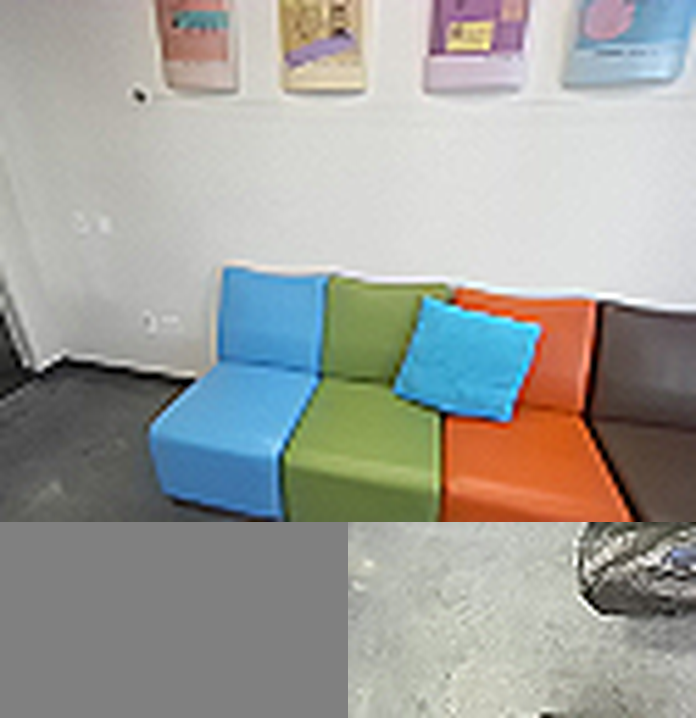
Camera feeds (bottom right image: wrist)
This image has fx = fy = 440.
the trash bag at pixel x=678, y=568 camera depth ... 748 millimeters
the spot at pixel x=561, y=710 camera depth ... 1136 millimeters
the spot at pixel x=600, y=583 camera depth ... 837 millimeters
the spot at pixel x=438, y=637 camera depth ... 1545 millimeters
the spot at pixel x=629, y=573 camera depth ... 793 millimeters
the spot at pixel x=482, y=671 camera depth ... 1366 millimeters
